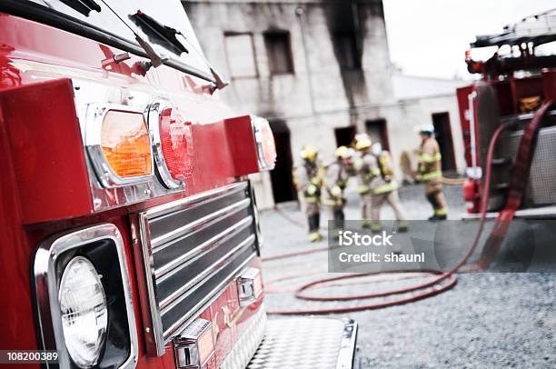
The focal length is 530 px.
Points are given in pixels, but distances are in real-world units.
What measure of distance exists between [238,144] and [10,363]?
128 centimetres

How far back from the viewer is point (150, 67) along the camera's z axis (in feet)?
5.37

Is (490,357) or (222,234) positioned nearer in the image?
(222,234)

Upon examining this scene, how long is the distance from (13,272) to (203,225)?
0.85 meters

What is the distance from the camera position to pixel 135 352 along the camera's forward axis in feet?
3.76

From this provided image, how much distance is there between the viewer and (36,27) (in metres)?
1.12

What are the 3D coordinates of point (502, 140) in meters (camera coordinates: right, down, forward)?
(2.42, -0.47, 5.71)

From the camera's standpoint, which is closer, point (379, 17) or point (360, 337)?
point (360, 337)

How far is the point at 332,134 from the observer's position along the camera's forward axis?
17312 millimetres

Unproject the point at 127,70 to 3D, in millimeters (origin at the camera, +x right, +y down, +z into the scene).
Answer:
(-416, -315, 1466)

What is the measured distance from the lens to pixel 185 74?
2.02 m

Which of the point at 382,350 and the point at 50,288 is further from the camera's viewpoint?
the point at 382,350

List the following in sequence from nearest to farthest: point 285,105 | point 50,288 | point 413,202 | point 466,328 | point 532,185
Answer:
point 50,288 < point 466,328 < point 532,185 < point 413,202 < point 285,105

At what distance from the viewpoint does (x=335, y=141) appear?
17469 mm

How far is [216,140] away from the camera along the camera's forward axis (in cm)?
192

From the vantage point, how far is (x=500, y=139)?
18.8 feet

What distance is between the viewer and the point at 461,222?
831 centimetres

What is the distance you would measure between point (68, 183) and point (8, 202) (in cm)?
11

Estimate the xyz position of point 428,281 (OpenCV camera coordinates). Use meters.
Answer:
(1.50, 0.96, 5.27)

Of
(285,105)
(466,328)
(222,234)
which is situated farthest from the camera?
(285,105)

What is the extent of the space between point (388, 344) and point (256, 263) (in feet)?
5.70

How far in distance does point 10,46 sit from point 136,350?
26.3 inches

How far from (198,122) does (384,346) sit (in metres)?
2.53
